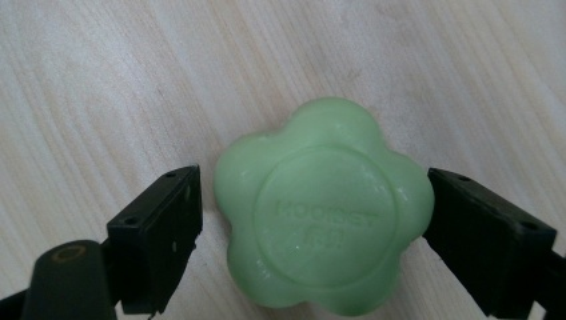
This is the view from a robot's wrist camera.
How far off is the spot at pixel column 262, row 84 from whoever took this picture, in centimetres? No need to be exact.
11cm.
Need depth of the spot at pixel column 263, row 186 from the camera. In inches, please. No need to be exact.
3in.
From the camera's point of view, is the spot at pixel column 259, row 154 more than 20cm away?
No.
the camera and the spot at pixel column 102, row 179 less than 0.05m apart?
No.
